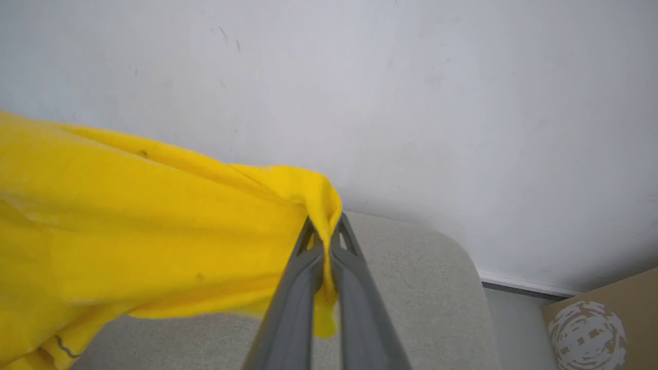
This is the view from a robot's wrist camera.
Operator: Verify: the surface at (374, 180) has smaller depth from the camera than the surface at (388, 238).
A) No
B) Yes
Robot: A) No
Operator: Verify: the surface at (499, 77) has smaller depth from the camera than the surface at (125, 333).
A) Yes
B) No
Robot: B) No
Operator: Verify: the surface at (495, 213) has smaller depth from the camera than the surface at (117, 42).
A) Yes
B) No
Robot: B) No
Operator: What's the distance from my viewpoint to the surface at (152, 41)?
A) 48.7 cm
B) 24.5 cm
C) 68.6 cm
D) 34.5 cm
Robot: D) 34.5 cm
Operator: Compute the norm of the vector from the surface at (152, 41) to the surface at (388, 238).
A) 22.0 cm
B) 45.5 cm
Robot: B) 45.5 cm
